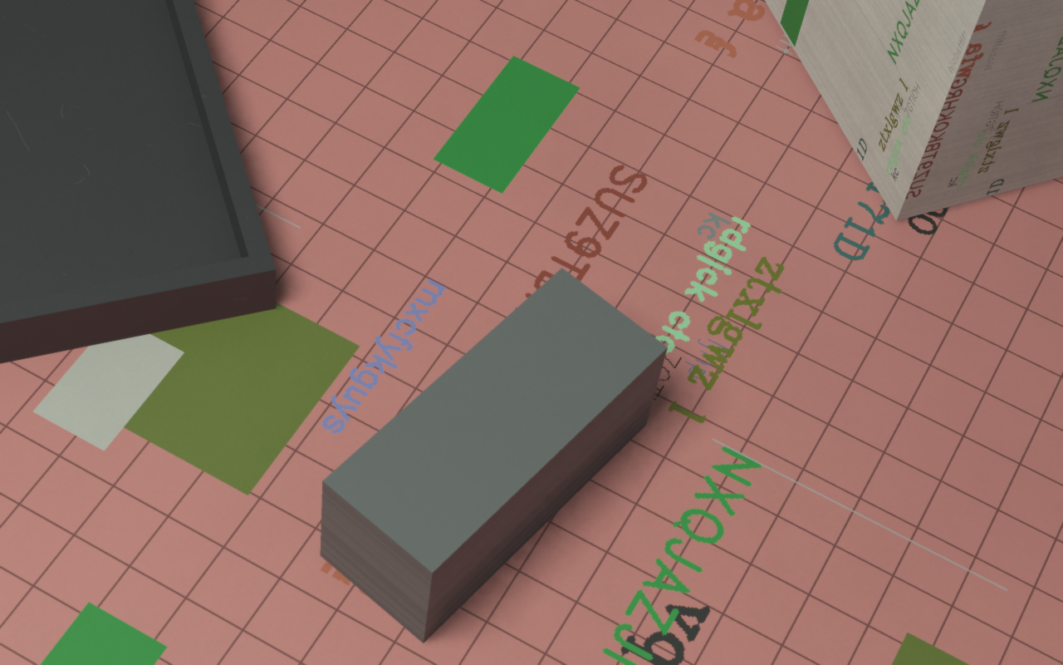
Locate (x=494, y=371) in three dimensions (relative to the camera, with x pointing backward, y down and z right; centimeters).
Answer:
(-35.3, 0.7, -0.6)

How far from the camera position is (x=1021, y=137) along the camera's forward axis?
407mm

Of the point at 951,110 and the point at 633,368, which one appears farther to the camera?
the point at 951,110

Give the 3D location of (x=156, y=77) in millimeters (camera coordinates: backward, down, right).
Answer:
(-414, -52, -77)

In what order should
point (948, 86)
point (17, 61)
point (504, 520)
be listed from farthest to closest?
1. point (17, 61)
2. point (948, 86)
3. point (504, 520)

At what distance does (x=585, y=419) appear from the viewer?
35.0 centimetres

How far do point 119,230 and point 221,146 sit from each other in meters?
0.03

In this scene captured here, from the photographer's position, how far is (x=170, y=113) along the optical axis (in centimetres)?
40.9

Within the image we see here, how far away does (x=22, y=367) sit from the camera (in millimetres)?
375

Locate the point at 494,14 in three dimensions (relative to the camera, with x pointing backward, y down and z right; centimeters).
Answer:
(-43.8, -6.9, -0.8)

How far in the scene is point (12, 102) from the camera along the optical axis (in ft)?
1.33

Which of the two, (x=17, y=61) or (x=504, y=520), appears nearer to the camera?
(x=504, y=520)

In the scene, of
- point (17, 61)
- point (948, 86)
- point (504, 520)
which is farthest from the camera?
point (17, 61)

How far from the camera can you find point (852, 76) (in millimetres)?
417

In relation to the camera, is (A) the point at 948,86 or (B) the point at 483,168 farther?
(B) the point at 483,168

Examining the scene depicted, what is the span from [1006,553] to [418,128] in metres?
0.15

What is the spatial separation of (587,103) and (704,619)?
0.397ft

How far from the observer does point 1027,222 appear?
0.42 m

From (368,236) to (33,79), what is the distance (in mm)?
77

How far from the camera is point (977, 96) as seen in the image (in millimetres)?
388

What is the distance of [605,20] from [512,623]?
148 millimetres

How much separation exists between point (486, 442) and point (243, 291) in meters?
0.06

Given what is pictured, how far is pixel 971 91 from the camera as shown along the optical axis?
0.39m
